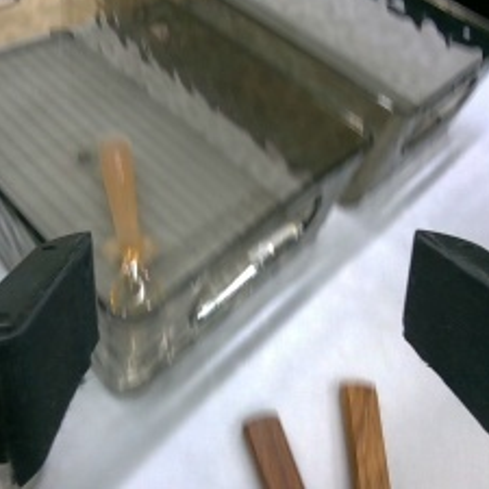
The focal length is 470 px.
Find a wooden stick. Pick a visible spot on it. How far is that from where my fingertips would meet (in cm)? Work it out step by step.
Where the fingertips would meet: at (255, 259), depth ≈ 11.4 cm
Wooden stick: at (357, 394), depth ≈ 21.4 cm
Forward = object depth - fingertip depth = 21.4 - 11.4 = 10.0 cm
Right of the fingertips ≈ 5.5 cm
Down from the fingertips ≈ 6.8 cm
Straight-line distance = √(forward² + right² + down²) = √(10.0² + 5.5² + 6.8²) = 13.3 cm
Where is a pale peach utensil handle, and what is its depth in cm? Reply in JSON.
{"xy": [118, 166], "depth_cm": 26.6}
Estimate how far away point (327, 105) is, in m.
0.234
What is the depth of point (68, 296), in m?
0.083
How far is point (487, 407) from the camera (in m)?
0.078
